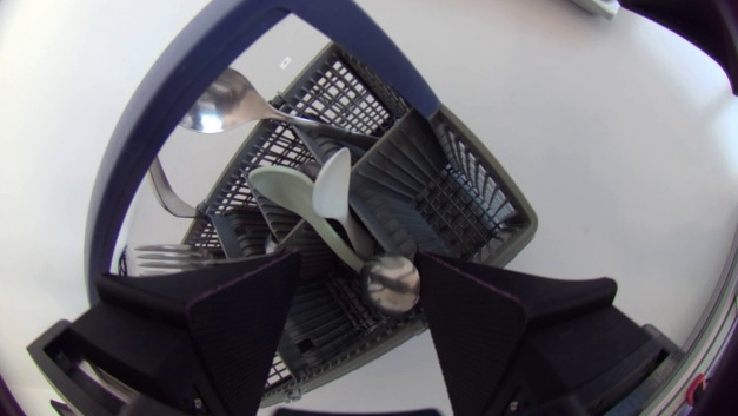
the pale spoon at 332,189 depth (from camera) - 4 in
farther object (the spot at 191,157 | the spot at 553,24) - The spot at 191,157
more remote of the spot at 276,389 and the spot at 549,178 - The spot at 549,178
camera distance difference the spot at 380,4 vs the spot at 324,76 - 5 in
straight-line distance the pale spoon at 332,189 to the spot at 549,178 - 7 in
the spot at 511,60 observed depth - 8 in
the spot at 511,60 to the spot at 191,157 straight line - 20 in
